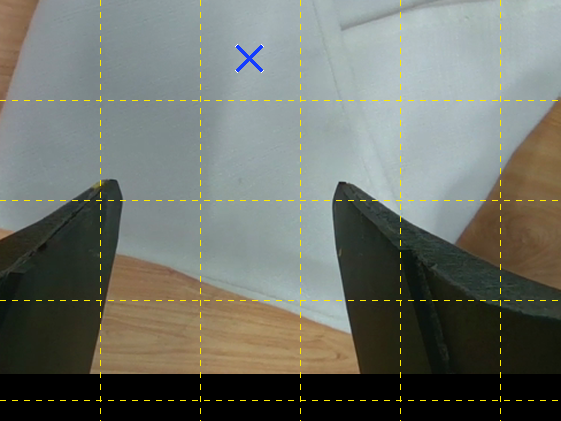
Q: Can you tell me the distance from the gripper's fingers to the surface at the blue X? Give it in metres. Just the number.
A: 0.069
